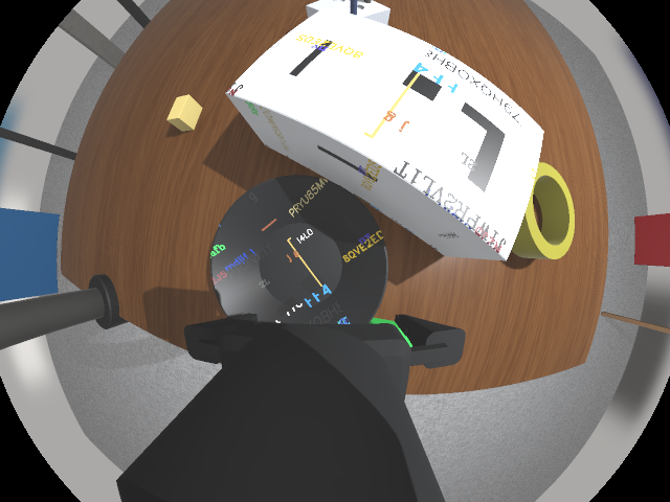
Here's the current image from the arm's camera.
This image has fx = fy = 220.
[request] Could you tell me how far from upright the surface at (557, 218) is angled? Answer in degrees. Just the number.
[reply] 0
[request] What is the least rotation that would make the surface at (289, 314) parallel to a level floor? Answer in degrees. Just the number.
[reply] 41
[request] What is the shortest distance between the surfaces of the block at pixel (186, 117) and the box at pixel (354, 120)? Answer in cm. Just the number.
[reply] 11
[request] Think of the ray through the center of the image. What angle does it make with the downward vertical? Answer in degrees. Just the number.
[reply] 2
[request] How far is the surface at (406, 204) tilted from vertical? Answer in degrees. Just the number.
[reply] 0
